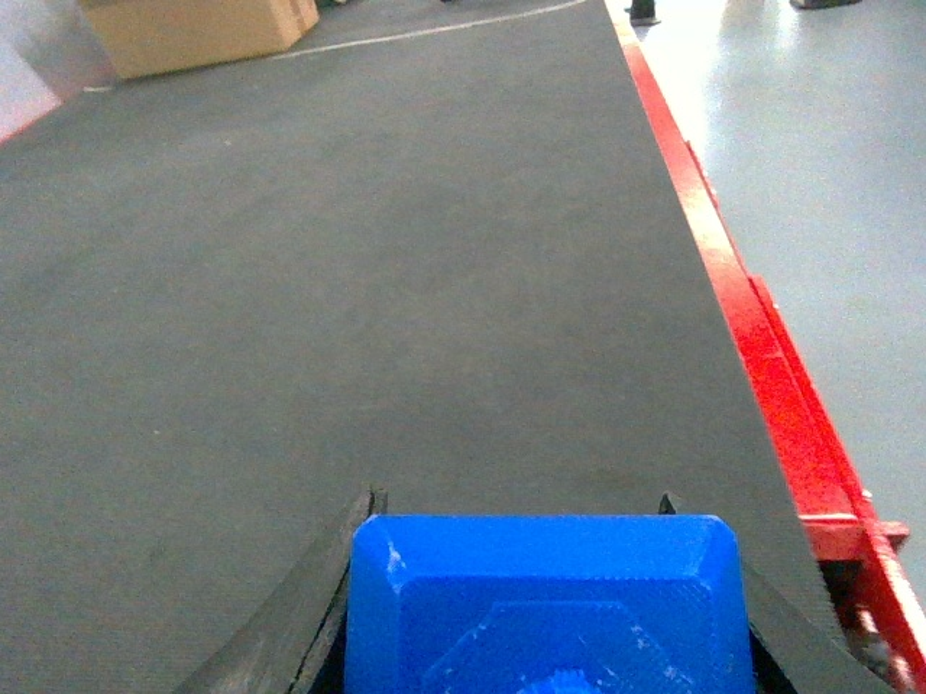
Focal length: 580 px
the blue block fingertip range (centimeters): 3.8
